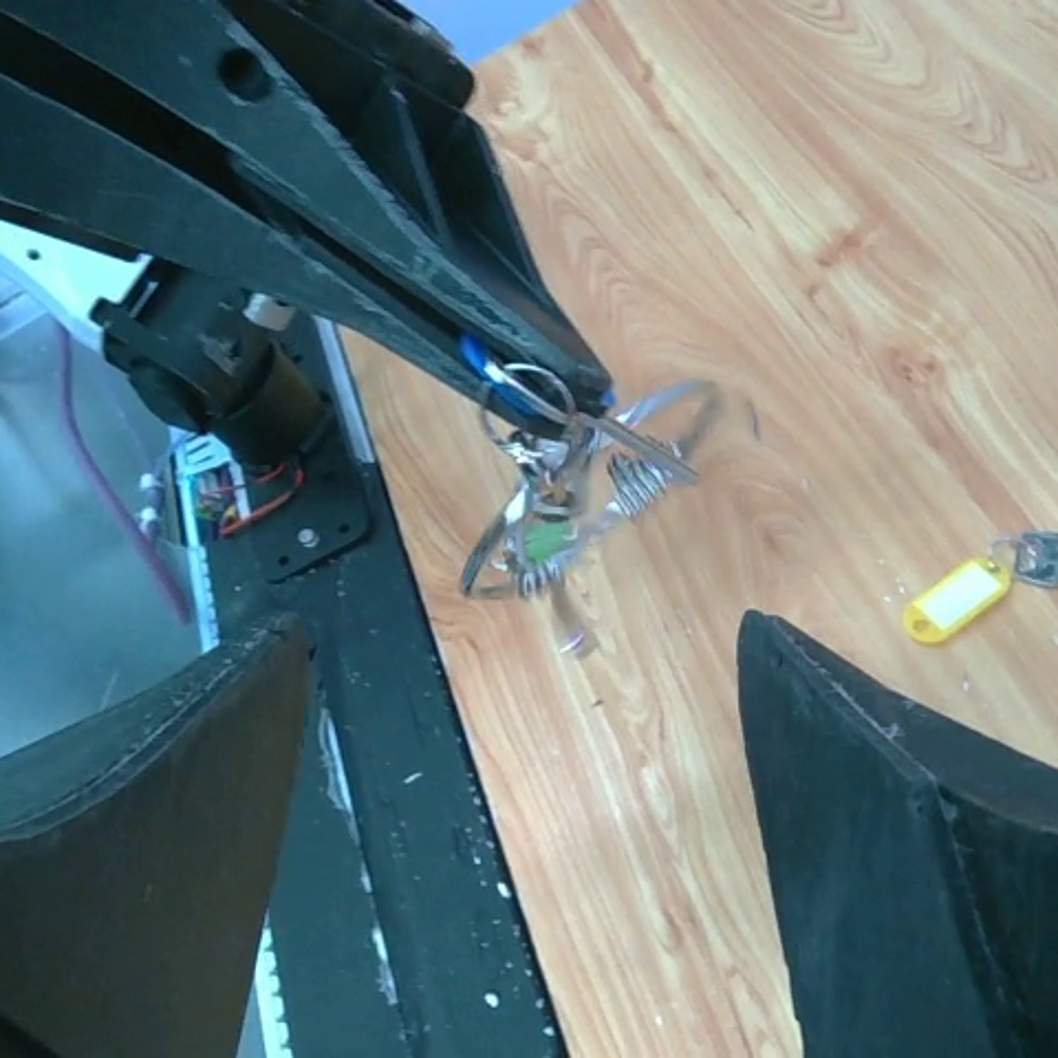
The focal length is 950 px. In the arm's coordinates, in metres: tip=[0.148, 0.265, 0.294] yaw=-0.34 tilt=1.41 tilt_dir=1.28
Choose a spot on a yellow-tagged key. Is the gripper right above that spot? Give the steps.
Yellow-tagged key: pixel (970, 589)
Where the gripper would land: (741, 900)
Error right in the image ≈ 0.111 m
Error up in the image ≈ 0.116 m
Image right, in the arm's axes = (cos(yaw), sin(yaw)) = (cos(-0.34), sin(-0.34)) = (0.943, -0.333)
Image up, in the arm's axes = (-sin(yaw), cos(yaw)) = (0.333, 0.943)
Move = error right × image right + error up × image up = 0.111 × (0.943, -0.333) + 0.116 × (0.333, 0.943) = (0.143, 0.072) m
New position = tip + move = (0.148, 0.265) + (0.143, 0.072) = (0.291, 0.337) m
Distance to move = √(0.143² + 0.072²) = 0.160 m
Lined up (within 0.02 m)? 0.160 ≥ 0.02, so no
